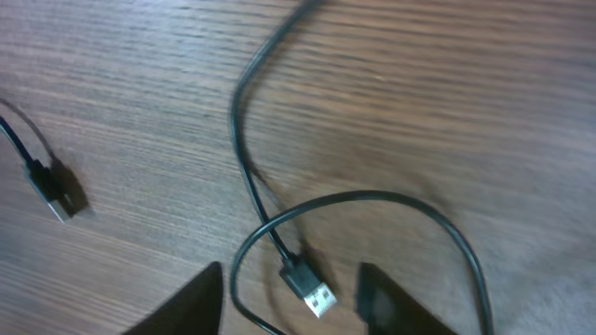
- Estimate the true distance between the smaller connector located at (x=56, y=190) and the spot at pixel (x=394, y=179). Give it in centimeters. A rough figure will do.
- 17 cm.
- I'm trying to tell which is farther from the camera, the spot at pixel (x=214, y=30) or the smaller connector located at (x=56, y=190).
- The smaller connector located at (x=56, y=190).
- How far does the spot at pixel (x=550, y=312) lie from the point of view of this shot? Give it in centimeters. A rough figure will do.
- 12 cm.
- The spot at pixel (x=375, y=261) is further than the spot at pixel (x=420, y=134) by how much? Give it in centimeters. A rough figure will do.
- 2 cm.
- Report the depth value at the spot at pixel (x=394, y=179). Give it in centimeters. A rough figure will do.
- 11 cm.
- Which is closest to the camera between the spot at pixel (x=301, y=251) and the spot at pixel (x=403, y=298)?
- The spot at pixel (x=403, y=298).
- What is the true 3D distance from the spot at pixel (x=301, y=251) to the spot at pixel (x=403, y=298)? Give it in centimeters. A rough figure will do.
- 7 cm.
